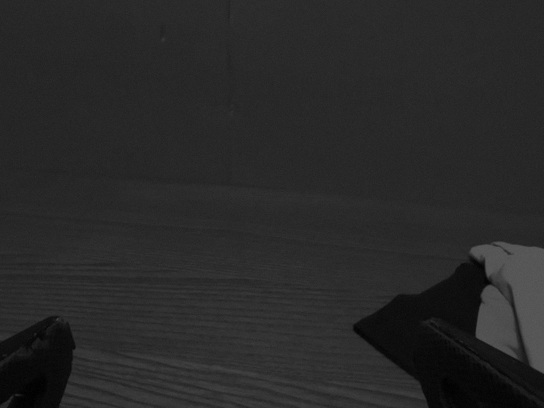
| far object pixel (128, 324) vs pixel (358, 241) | Pixel (358, 241) |
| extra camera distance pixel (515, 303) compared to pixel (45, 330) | 10 inches |
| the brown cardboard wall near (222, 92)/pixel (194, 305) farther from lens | The brown cardboard wall near (222, 92) |
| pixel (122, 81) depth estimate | 22 inches |
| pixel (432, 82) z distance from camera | 21 inches |
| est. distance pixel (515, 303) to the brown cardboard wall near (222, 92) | 18 inches |
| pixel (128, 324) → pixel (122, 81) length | 16 inches |
